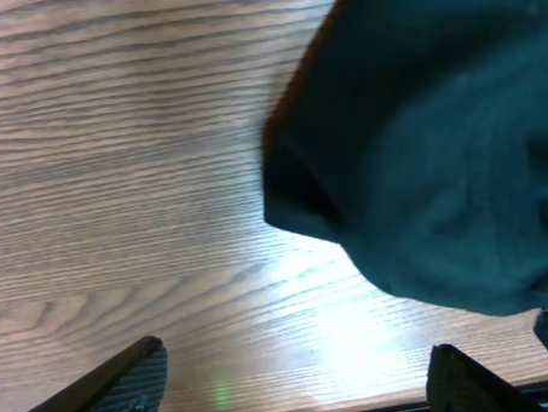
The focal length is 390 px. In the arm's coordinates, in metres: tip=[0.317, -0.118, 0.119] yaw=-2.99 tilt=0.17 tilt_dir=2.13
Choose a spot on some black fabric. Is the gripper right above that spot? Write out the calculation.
Black fabric: pixel (421, 85)
Going straight down, the gripper lands at: (282, 142)
Gap right in the image ≈ 0.062 m
Gap up in the image ≈ 0.031 m
Image right, in the arm's axes = (cos(yaw), sin(yaw)) = (cos(-2.99), sin(-2.99)) = (-0.989, -0.151)
Image up, in the arm's axes = (-sin(yaw), cos(yaw)) = (0.151, -0.989)
Move = gap right × image right + gap up × image up = 0.062 × (-0.989, -0.151) + 0.031 × (0.151, -0.989) = (-0.057, -0.040) m
Target = tip + move = (0.317, -0.118) + (-0.057, -0.040) = (0.260, -0.158) m
Distance to move = √((-0.057)² + (-0.040)²) = 0.070 m
Lined up (within 0.02 m)? 0.070 ≥ 0.02, so no
